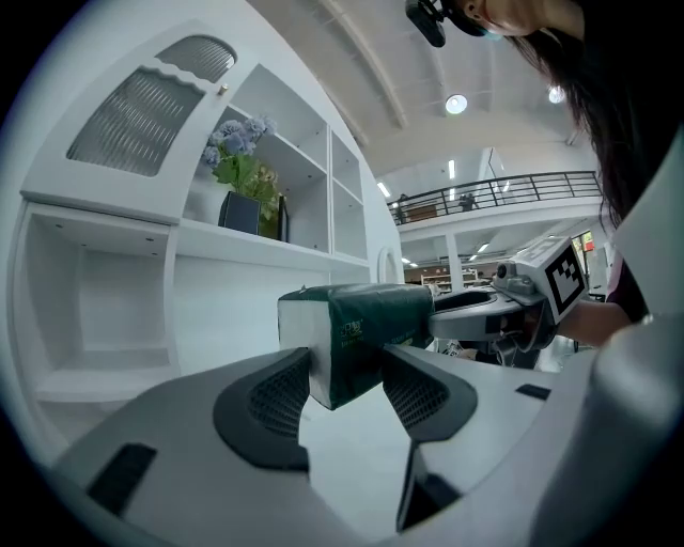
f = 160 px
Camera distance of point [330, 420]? ~39.0cm
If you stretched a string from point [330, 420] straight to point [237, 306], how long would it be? ~46.7cm
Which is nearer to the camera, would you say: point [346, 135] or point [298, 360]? Point [298, 360]
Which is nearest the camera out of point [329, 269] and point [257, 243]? Point [257, 243]
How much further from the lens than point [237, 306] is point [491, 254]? ~456.6cm
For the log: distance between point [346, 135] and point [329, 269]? ~153.4cm
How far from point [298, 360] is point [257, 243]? ~29.4cm
